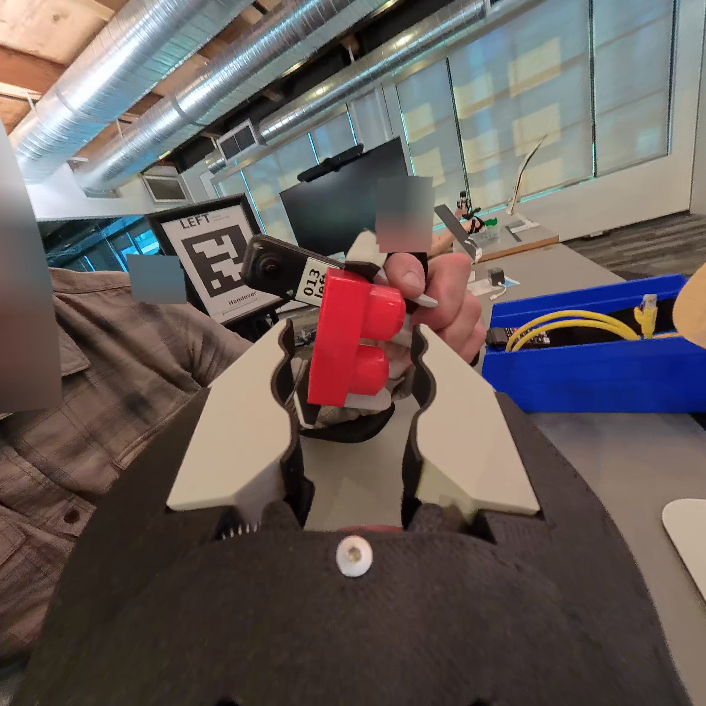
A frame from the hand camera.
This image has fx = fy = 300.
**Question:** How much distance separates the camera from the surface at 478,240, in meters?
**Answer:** approx. 1.895 meters

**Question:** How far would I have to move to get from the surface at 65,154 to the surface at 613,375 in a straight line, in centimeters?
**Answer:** approx. 500.6 centimeters

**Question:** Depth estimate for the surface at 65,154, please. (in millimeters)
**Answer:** approx. 3240 millimeters

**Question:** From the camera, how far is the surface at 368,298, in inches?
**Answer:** approx. 5.3 inches

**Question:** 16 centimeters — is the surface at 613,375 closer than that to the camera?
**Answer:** no

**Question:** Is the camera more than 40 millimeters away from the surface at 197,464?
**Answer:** yes

